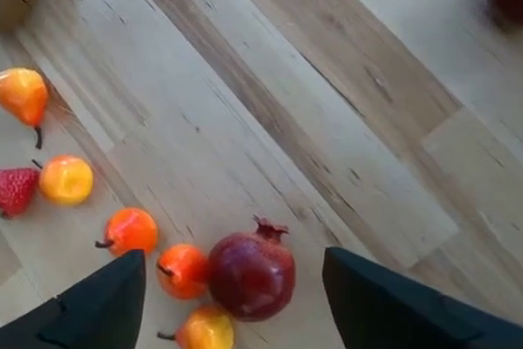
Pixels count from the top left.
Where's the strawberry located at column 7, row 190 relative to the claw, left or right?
left
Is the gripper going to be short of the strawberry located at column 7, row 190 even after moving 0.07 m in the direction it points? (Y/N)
Y
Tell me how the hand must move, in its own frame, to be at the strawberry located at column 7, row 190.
left 0.135 m; down 0.024 m; forward 0.128 m
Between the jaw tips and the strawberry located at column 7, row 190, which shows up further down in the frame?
the jaw tips
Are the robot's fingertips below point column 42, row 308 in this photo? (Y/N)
N
